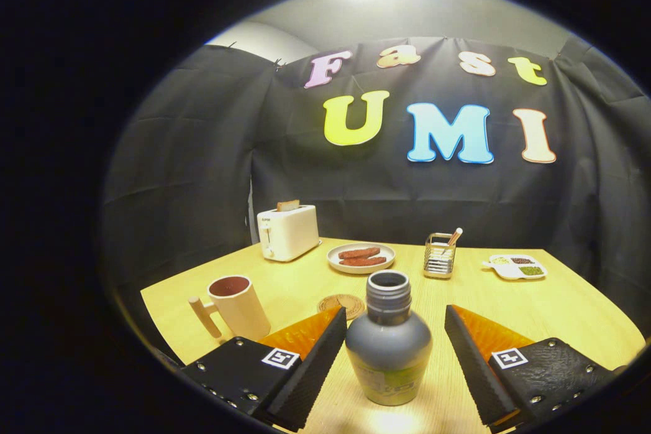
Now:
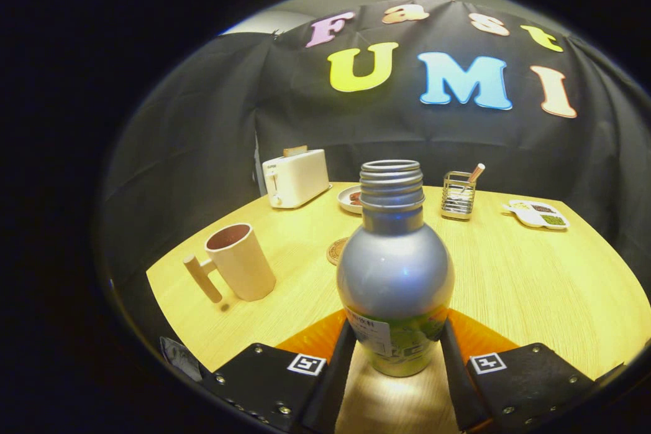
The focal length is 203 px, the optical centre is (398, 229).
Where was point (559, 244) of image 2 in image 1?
[536, 293]
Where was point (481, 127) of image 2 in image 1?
[464, 183]
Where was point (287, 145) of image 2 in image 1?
[280, 195]
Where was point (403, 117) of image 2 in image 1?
[391, 174]
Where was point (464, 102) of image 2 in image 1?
[448, 158]
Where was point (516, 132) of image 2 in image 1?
[497, 186]
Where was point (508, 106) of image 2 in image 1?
[489, 159]
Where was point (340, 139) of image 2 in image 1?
[331, 194]
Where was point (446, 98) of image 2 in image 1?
[431, 155]
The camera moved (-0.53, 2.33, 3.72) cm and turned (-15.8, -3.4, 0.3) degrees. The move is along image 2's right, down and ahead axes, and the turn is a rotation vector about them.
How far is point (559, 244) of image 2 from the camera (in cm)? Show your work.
In image 1: (536, 293)
Lens distortion: too large to triangulate
Estimated depth ~ 29.6 cm
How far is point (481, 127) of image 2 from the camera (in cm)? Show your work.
In image 1: (464, 183)
Lens distortion: too large to triangulate
Estimated depth ~ 52.8 cm
